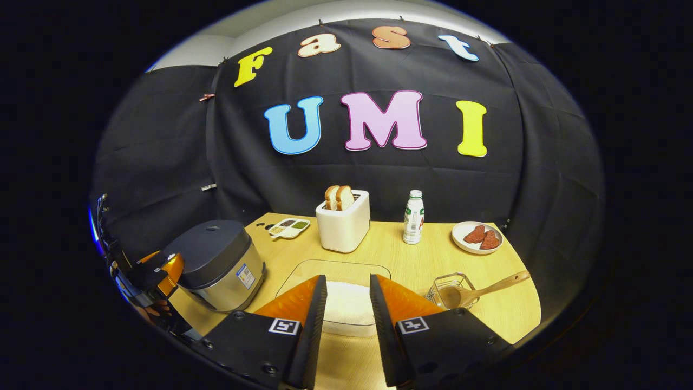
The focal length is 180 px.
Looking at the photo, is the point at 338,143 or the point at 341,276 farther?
the point at 338,143

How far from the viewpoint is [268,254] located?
52.4 centimetres

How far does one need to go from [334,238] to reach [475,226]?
54.7 cm

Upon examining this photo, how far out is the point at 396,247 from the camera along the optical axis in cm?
55.2

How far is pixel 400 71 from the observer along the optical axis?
1.876 ft

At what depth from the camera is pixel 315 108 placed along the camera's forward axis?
69.7cm

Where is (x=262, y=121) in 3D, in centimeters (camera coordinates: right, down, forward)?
(-46.3, -46.8, 74.8)

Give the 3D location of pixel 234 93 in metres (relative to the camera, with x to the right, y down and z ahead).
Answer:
(-0.697, -0.729, 0.675)

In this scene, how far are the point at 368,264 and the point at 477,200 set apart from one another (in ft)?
2.161

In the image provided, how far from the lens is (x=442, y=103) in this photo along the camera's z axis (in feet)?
1.933

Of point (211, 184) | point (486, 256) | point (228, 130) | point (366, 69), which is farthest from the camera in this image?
point (211, 184)

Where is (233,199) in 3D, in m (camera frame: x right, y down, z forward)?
(-0.722, 0.001, 0.905)

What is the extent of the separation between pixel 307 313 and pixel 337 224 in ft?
1.385

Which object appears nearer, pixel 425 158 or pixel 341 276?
pixel 341 276

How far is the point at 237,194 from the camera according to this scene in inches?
34.62

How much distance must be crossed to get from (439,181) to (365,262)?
52.4 centimetres

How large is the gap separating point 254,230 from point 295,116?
639 millimetres

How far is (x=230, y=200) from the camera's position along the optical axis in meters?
0.906

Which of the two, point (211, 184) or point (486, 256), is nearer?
point (486, 256)

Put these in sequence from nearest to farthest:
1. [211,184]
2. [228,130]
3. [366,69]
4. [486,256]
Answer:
[486,256], [366,69], [228,130], [211,184]

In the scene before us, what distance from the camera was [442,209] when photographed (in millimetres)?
752

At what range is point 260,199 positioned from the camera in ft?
2.973

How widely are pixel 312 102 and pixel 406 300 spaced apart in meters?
0.870
